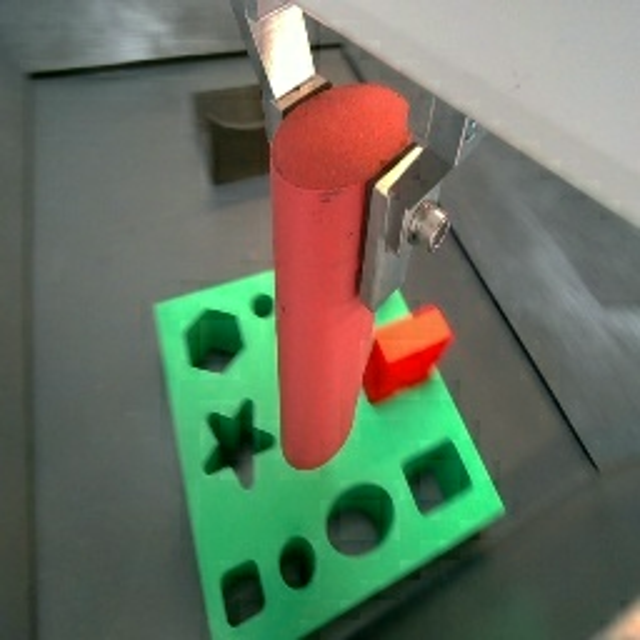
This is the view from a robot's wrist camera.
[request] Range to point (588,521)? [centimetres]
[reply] 29.9 cm
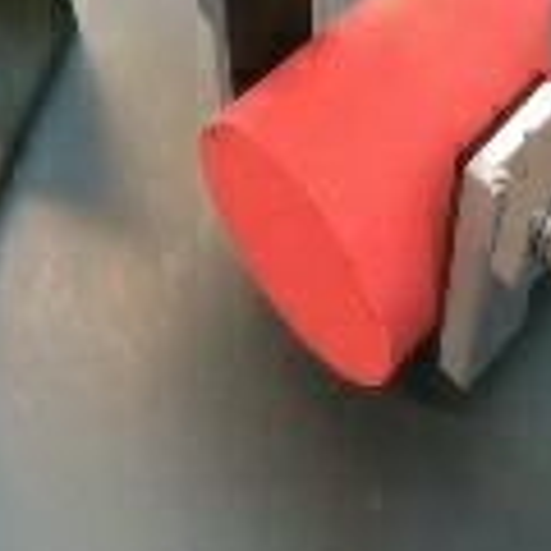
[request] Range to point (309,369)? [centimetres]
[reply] 16.0 cm
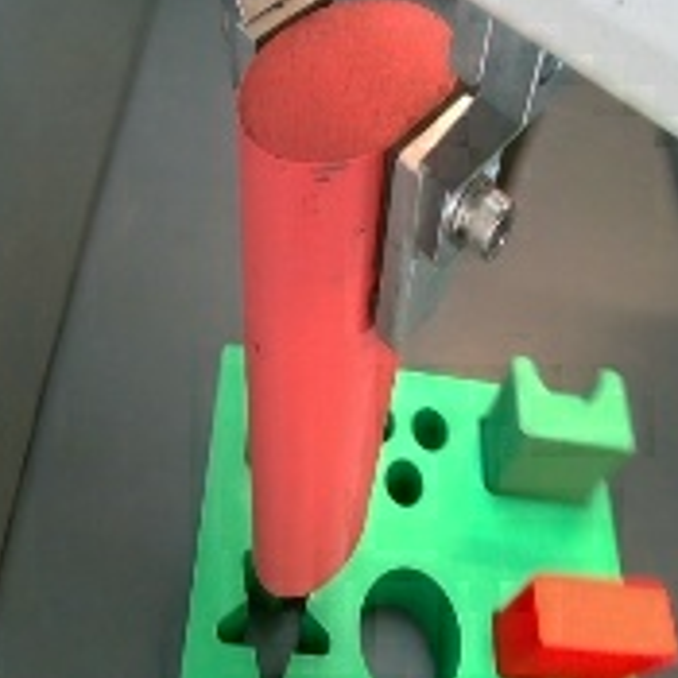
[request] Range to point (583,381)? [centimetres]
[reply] 45.2 cm
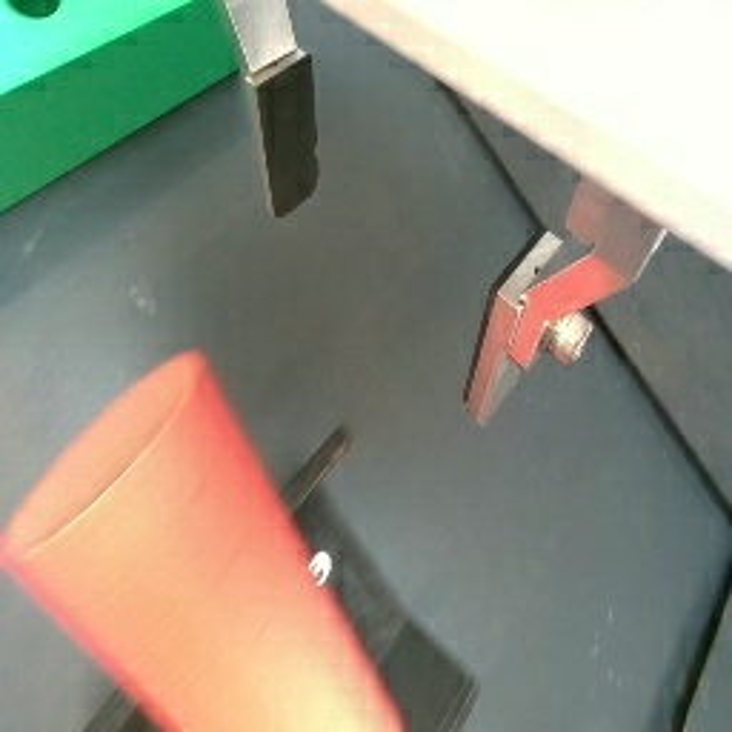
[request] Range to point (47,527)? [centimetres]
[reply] 9.7 cm
